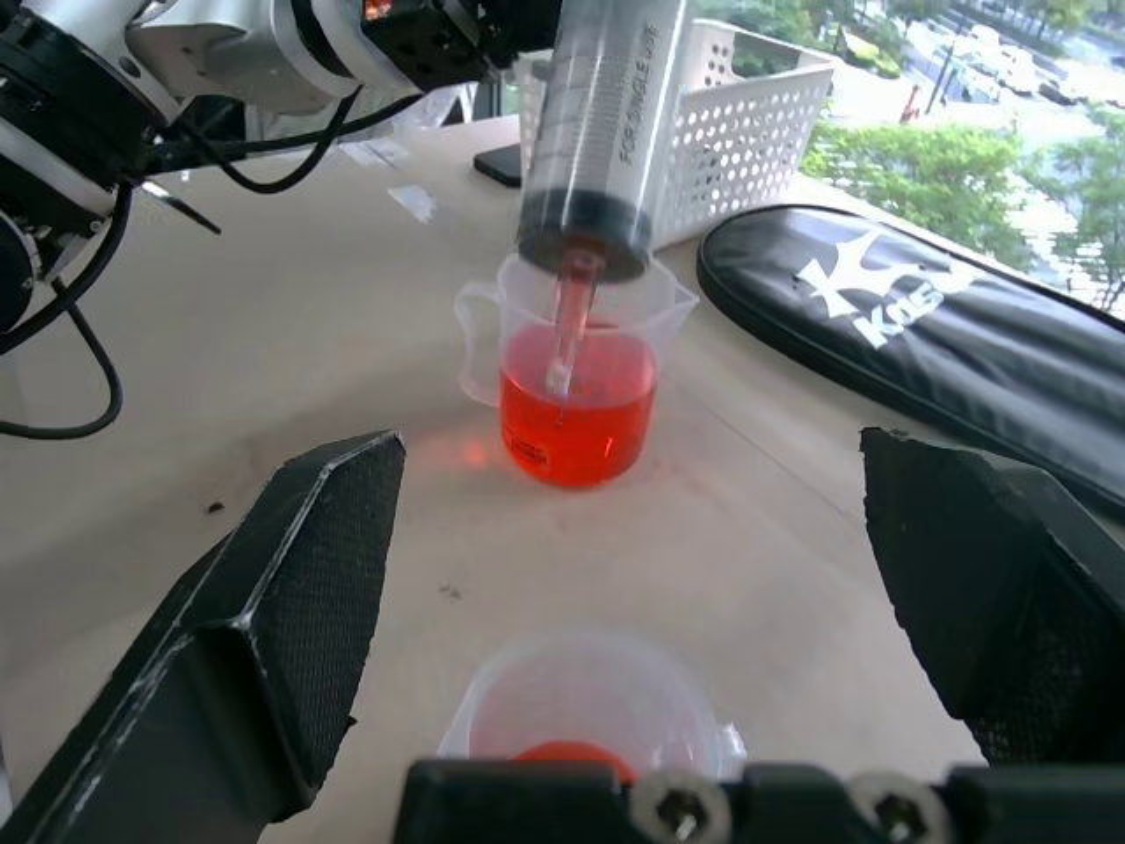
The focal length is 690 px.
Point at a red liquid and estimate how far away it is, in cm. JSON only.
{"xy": [580, 438], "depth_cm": 34.7}
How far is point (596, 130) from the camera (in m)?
0.228
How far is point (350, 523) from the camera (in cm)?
8.1
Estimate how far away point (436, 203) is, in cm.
61.0
